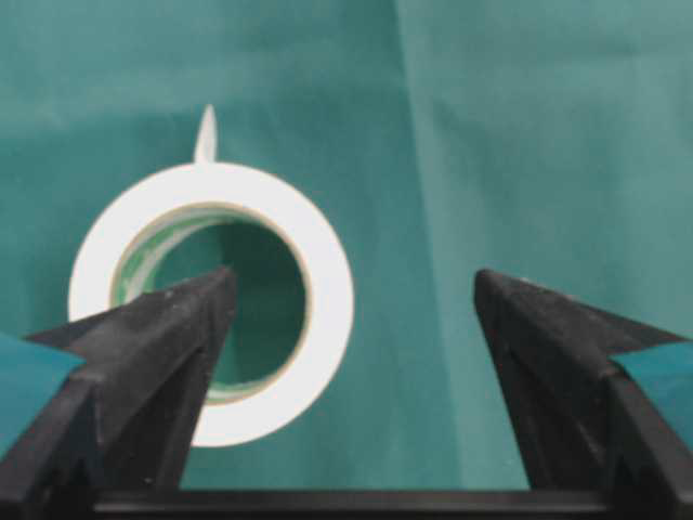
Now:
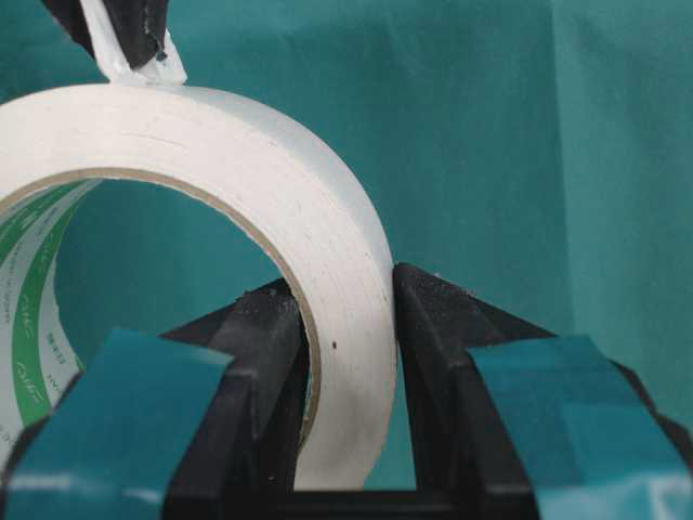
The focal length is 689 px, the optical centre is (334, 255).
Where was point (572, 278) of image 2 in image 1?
[457, 316]
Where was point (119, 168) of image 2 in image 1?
out of view
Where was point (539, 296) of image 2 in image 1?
[426, 335]
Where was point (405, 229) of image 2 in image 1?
[290, 268]
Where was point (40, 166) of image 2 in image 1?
out of view
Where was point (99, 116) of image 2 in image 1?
out of view
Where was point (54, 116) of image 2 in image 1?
out of view
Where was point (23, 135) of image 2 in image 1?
out of view
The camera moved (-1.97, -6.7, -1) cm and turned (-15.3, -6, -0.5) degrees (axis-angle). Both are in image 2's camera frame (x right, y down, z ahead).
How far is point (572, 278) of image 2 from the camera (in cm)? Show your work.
In image 1: (457, 316)
Lens distortion: small
Corrected for the turn = (457, 316) rotated by (15.3, 6, 0.5) degrees = (536, 131)
Shift in y = 131 - 278 = -147 px
Pixels from centre = 131 - 255 = -124 px
Depth = (focal length × move down - pixels from centre × move ahead) / shift = (689 × (-6.7) - (-124) × (-1)) / (-147) = (-4616.3 - 124) / (-147) = -4740.3 / (-147) = 32.2 cm
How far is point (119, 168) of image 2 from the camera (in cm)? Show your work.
In image 1: out of view, so can't triangulate
Estimated depth ≈ 12.2 cm
